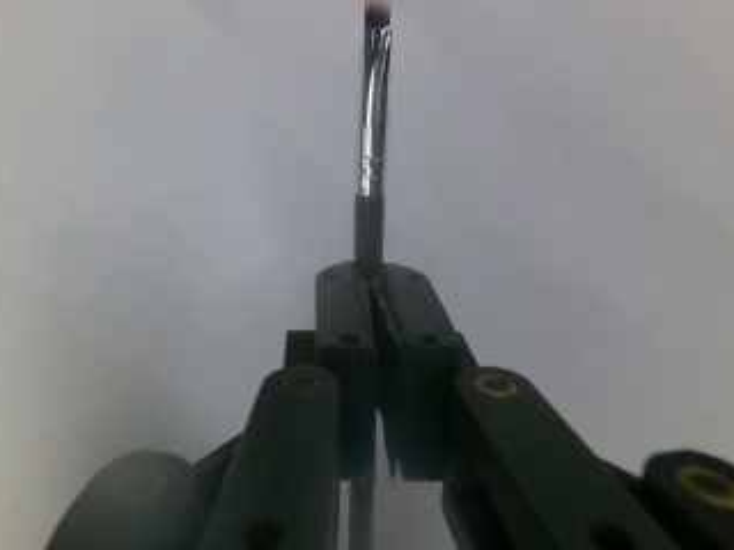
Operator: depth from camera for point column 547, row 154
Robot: 6.3 inches.
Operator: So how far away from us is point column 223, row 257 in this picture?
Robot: 5.8 inches.
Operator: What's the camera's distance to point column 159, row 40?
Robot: 6.0 inches.
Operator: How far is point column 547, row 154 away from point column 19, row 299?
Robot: 6.5 inches.
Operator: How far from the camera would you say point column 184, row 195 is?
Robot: 5.8 inches.
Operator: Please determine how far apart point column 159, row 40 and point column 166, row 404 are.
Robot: 4.5 inches.
